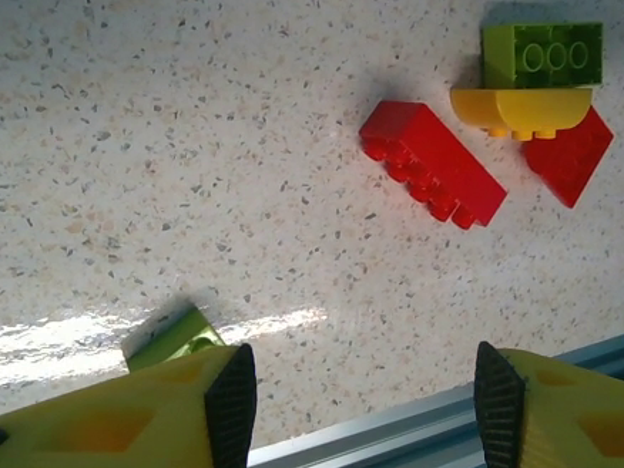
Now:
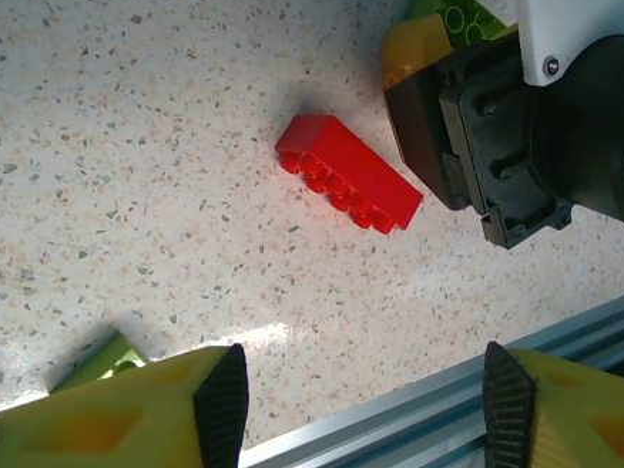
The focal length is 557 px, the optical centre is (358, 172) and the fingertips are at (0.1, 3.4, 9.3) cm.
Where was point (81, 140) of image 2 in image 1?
[173, 112]
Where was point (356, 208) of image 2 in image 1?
[438, 200]
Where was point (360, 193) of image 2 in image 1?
[444, 186]
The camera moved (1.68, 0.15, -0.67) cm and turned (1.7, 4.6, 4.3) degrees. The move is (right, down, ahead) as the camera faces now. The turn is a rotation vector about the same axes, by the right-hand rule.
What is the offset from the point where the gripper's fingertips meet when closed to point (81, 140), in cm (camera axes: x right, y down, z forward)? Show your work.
Same point in image 1: (173, 112)
Lens distortion: small
Corrected for the turn = (173, 112) rotated by (-1.7, -4.6, -4.3) degrees = (119, 143)
Disparity in x = 119 − 81 = 38 px
Pixels from centre = 119 − 358 = -239 px
Depth = (focal length × move right − pixels from centre × move ahead) ÷ disparity = (557 × 1.68 − (-239) × (-0.67)) ÷ 38 = (935.76 − 160.13) ÷ 38 = 775.63 ÷ 38 = 20.4 cm
Right of the camera = (x − centre x) × depth ÷ focal length = (81 − 358) × 20.4 ÷ 557 = -10.1 cm
Down from the camera = (y − centre y) × depth ÷ focal length = (140 − 172) × 20.4 ÷ 557 = -1.2 cm
From the fingertips = (right, down, depth) − fingertips = (-10.1, -1.2, 20.4) − (0.1, 3.4, 9.3) = (-10.2, -4.6, 11.1) cm
If I closed now, would that point be between the fingertips? no
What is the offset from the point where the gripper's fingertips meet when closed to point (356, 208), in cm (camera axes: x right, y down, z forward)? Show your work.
Same point in image 1: (438, 200)
Lens distortion: small
Corrected for the turn = (438, 200) rotated by (-1.7, -4.6, -4.3) degrees = (395, 212)
Disparity in x = 395 − 356 = 39 px
Pixels from centre = 395 − 358 = 37 px
Depth = (focal length × move right − pixels from centre × move ahead) ÷ disparity = (557 × 1.68 − 37 × (-0.67)) ÷ 39 = (935.76 − (-24.79)) ÷ 39 = 960.55 ÷ 39 = 24.6 cm
Right of the camera = (x − centre x) × depth ÷ focal length = (356 − 358) × 24.6 ÷ 557 = -0.1 cm
Down from the camera = (y − centre y) × depth ÷ focal length = (208 − 172) × 24.6 ÷ 557 = 1.6 cm
From the fingertips = (right, down, depth) − fingertips = (-0.1, 1.6, 24.6) − (0.1, 3.4, 9.3) = (-0.2, -1.8, 15.3) cm
If I closed now, would that point be between the fingertips? no
